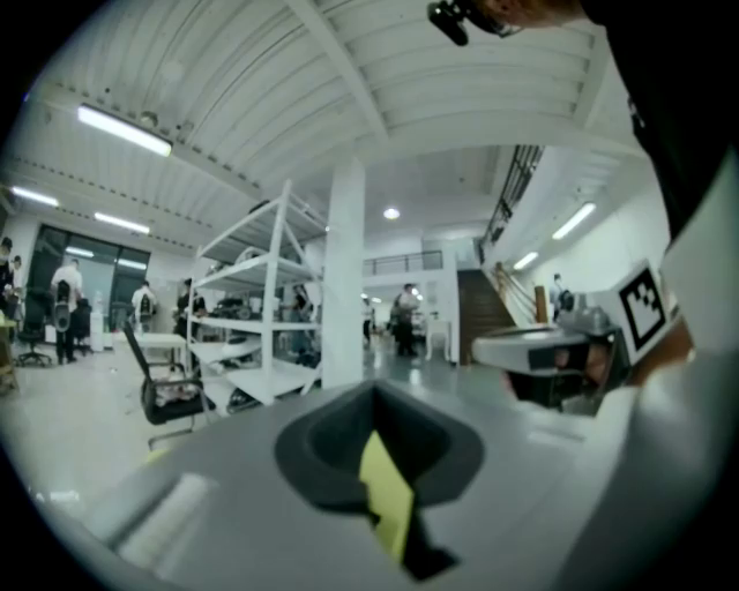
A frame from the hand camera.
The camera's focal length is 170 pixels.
Query: Does the spot at x=437, y=251 or the spot at x=273, y=369 sit farther from the camera?
Result: The spot at x=437, y=251
Query: Tell me the distance between the camera and the spot at x=371, y=257. (in m) No need to be exact.
Result: 7.7 m
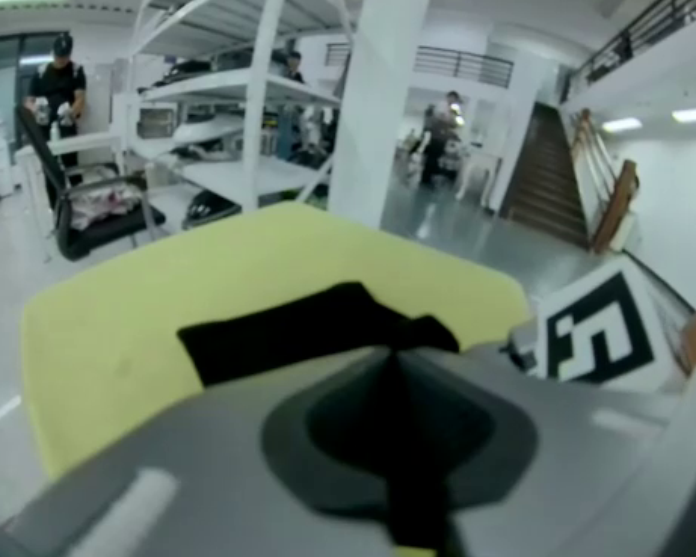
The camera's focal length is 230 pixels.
Query: Does the spot at x=301, y=171 or the spot at x=278, y=61 sit farther from the camera?
Result: The spot at x=278, y=61
Query: Tell me the distance between the camera and the spot at x=578, y=145. (in m) No need to be exact.
Result: 2.3 m
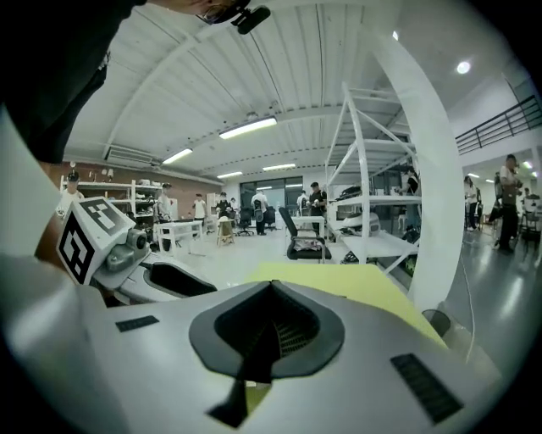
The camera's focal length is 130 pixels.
Query: Does the spot at x=168, y=125 or the spot at x=227, y=140 sit farther from the camera?
Result: The spot at x=227, y=140
Query: Tell me the distance between the camera and the spot at x=290, y=136. (in m) No need to be exact.
Result: 3.1 m
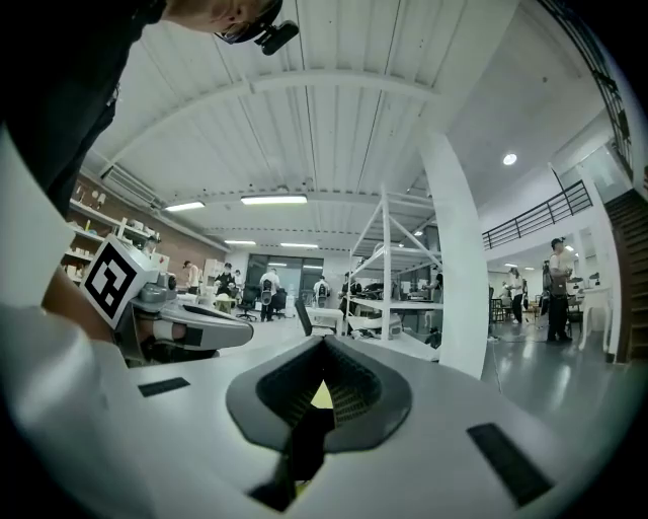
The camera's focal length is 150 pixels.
Query: Does the spot at x=195, y=205 or the spot at x=402, y=137 sit farther from the camera?
Result: The spot at x=195, y=205
Query: Tell me the distance between the camera and the spot at x=408, y=343. (in m) No need to be exact.
Result: 1.3 m
